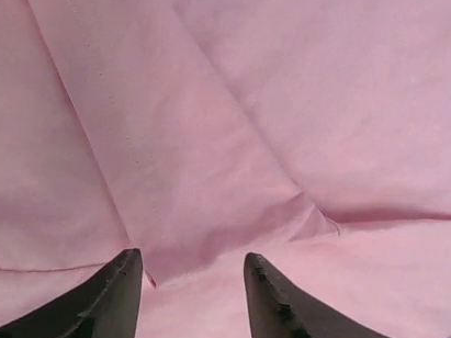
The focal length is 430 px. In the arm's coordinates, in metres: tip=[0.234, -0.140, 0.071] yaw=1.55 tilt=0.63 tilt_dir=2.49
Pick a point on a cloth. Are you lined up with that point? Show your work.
Cloth: pixel (196, 139)
Spot straight below the gripper: (142, 206)
Gap right in the picture ≈ 0.026 m
Gap up in the picture ≈ 0.031 m
Picture right, in the arm's axes = (cos(yaw), sin(yaw)) = (cos(1.55), sin(1.55)) = (0.021, 1.000)
Picture up, in the arm's axes = (-sin(yaw), cos(yaw)) = (-1.000, 0.021)
Move = gap right * picture right + gap up * picture up = 0.026 * (0.021, 1.000) + 0.031 * (-1.000, 0.021) = (-0.030, 0.027) m
Goal = tip + move = (0.234, -0.140) + (-0.030, 0.027) = (0.204, -0.113) m
Distance to move = sqrt((-0.030)^2 + 0.027^2) = 0.040 m
Lined up (within 0.02 m)? 0.040 >= 0.02, so no
